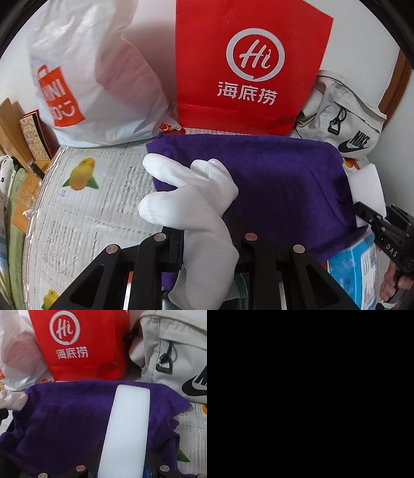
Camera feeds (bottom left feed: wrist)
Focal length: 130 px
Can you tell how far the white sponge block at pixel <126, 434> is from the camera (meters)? approximately 0.082 meters
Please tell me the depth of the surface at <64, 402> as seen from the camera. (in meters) approximately 0.289 meters
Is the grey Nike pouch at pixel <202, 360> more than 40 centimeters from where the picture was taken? no
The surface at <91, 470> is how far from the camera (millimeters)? approximately 70 millimeters
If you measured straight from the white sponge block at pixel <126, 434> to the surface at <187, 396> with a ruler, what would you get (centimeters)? approximately 20.7 centimeters
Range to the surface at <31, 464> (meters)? approximately 0.180 meters
